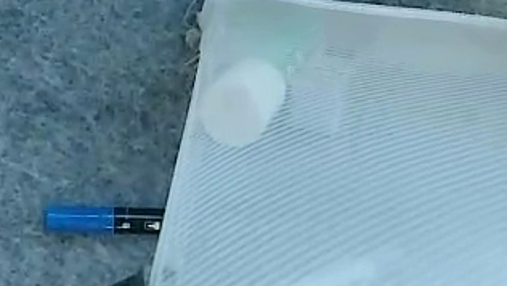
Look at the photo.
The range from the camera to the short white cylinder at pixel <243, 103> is 25.4 cm.
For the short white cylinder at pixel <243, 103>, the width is 2.5 cm.
